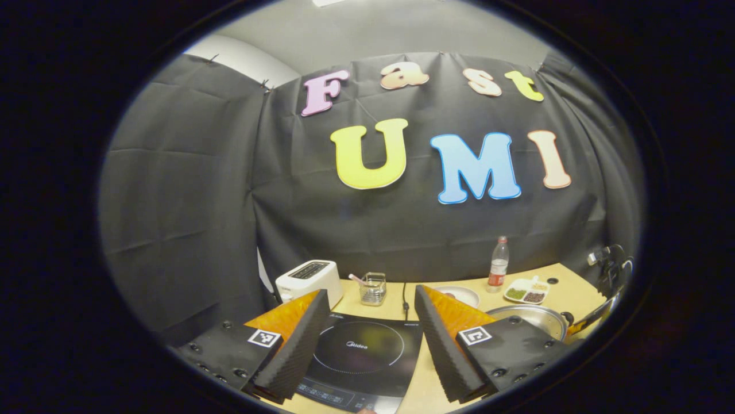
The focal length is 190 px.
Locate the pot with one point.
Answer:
(531, 318)

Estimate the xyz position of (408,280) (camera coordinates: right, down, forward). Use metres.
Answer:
(0.180, 0.349, 0.734)

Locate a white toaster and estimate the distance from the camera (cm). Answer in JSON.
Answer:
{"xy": [307, 279], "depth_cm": 49.8}

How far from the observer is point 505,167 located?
0.595 metres

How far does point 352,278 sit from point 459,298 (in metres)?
0.386

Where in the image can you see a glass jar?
(374,287)

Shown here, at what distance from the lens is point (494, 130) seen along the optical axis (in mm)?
597

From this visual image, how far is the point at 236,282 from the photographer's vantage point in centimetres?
68.3

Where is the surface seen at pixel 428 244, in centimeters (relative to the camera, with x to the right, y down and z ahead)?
(24.6, 15.5, 70.3)

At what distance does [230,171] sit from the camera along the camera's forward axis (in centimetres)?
76.9

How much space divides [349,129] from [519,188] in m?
0.816

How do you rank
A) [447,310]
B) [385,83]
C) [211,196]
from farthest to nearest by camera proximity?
1. [385,83]
2. [211,196]
3. [447,310]

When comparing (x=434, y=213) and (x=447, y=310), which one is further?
(x=434, y=213)

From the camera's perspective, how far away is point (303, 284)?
0.465m

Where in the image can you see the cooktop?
[358, 351]

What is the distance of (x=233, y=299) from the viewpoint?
62.9cm

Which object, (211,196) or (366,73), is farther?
(366,73)

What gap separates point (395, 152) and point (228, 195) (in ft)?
2.808

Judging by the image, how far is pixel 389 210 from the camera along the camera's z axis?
2.403 feet

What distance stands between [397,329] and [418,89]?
106.9cm

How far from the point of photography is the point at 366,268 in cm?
78.0
